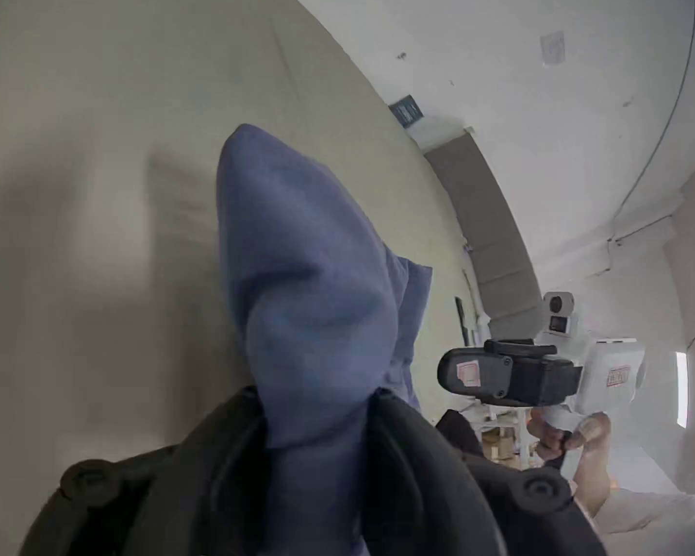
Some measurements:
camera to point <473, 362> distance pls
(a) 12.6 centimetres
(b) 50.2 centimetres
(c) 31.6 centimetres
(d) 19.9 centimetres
d
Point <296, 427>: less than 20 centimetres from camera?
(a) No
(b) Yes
b
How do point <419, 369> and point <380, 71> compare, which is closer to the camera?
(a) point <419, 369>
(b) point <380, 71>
a
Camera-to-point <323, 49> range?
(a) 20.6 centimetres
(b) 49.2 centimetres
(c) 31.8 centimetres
b
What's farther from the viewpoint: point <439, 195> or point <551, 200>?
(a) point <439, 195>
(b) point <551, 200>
b
